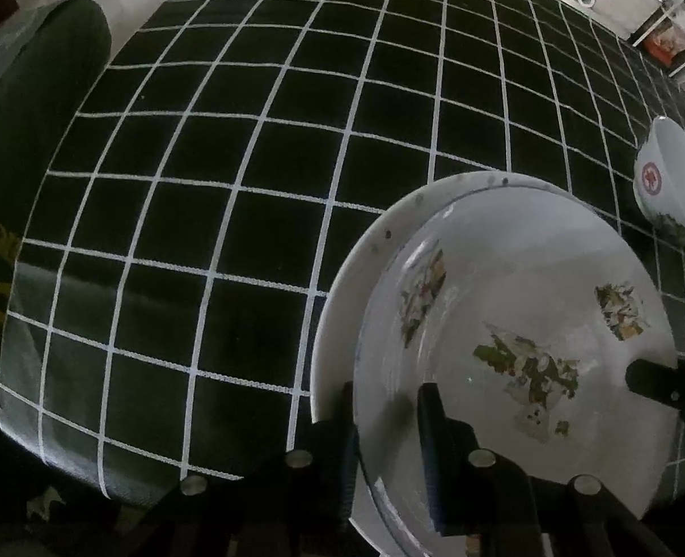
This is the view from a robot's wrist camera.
> Taking depth into account, what's the distance between the spot at pixel (253, 331) and the tabletop at (248, 159) (millimeters)? Roughly is fine.
approx. 97 millimetres
